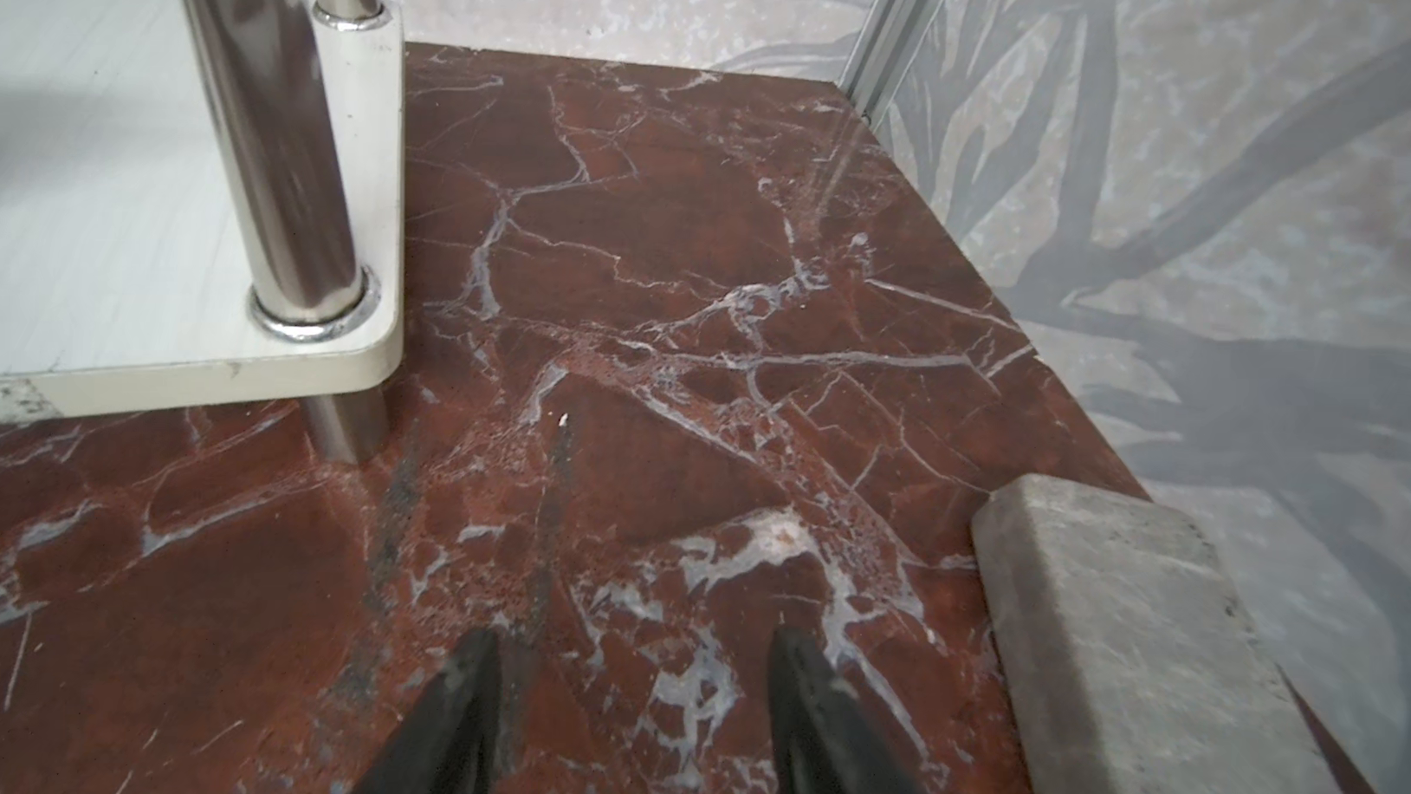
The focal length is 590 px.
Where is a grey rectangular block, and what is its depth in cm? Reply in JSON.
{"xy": [1165, 736], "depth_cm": 15.4}
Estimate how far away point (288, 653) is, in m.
0.16
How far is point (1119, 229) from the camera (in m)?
0.32
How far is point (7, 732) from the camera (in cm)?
13.9
